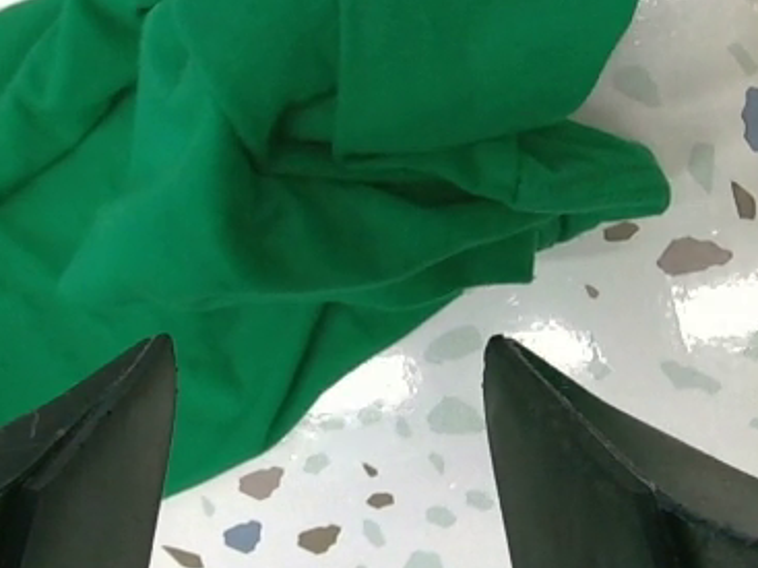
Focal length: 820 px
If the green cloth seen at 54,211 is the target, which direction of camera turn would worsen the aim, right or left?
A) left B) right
B
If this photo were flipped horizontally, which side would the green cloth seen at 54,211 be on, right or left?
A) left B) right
B
